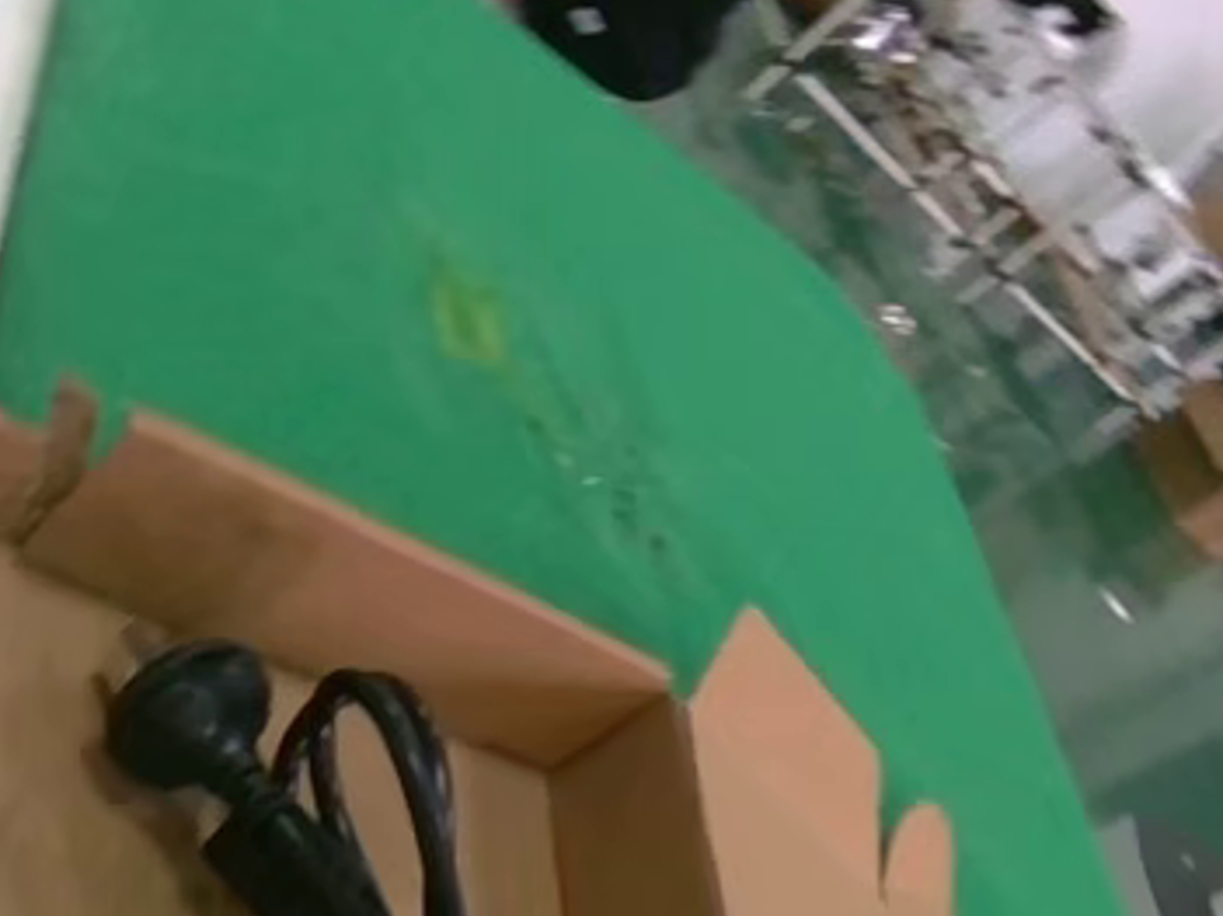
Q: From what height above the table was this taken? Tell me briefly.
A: The camera is at 26 centimeters.
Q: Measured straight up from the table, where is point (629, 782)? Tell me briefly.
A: It's 3 centimeters up.
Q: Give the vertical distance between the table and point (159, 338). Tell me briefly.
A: It's 0 centimeters up.
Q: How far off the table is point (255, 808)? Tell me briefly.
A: Its height is 4 centimeters.
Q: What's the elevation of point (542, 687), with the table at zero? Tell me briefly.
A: It's 3 centimeters up.
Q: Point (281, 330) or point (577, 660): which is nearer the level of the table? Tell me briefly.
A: It's point (281, 330).
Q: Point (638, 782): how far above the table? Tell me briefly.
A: Its height is 4 centimeters.
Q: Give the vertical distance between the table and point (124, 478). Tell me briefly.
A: It's 5 centimeters up.
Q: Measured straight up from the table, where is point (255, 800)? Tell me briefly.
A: It's 4 centimeters up.
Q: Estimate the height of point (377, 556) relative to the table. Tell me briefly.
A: Its height is 5 centimeters.
